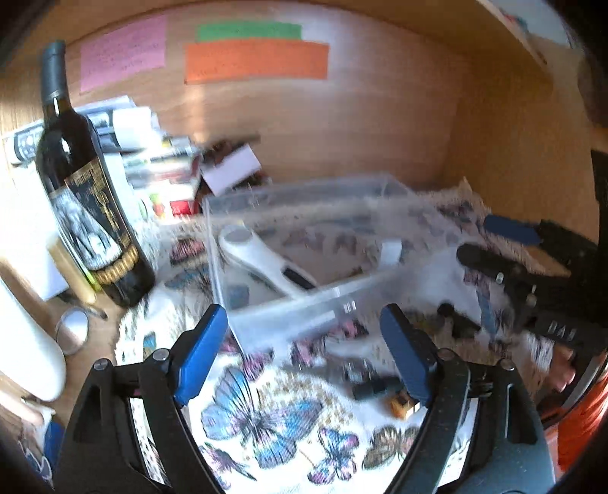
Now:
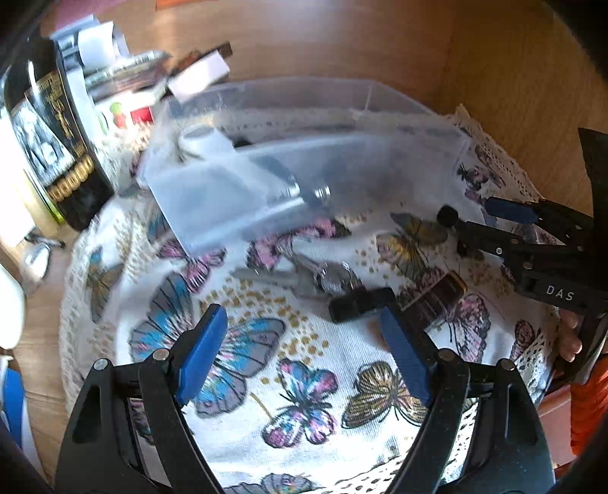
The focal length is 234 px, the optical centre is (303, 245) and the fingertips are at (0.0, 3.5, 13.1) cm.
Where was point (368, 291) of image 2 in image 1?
[381, 378]
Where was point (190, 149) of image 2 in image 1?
[232, 253]
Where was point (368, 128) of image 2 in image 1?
[382, 217]
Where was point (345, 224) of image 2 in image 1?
[364, 324]
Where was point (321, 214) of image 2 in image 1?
[347, 318]
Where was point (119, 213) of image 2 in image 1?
[170, 304]
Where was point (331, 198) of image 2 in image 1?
[355, 309]
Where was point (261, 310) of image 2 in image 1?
[304, 394]
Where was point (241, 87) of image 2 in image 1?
[274, 191]
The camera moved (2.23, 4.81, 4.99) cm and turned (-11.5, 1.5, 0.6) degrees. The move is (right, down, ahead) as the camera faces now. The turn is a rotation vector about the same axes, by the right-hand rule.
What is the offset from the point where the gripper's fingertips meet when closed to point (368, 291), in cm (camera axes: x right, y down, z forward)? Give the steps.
Same point in image 1: (381, 378)
Lens distortion: too large to triangulate
Depth ≈ 14.1 cm
Right of the camera ≈ 4.1 cm
Down from the camera ≈ 2.9 cm
Offset = (right, down, depth) - fingertips = (4.1, 2.9, 14.1) - (0.0, 3.5, 13.1) = (4.1, -0.6, 1.0) cm
Between the fingers? maybe
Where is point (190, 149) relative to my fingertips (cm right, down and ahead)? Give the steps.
Same point in image 1: (232, 253)
Lens distortion: too large to triangulate
Depth ≈ 18.0 cm
Right of the camera ≈ -10.1 cm
Down from the camera ≈ -8.6 cm
Offset = (right, down, depth) - fingertips = (-10.1, -8.6, 18.0) - (0.0, 3.5, 13.1) = (-10.1, -12.1, 4.9) cm
Between the fingers? no
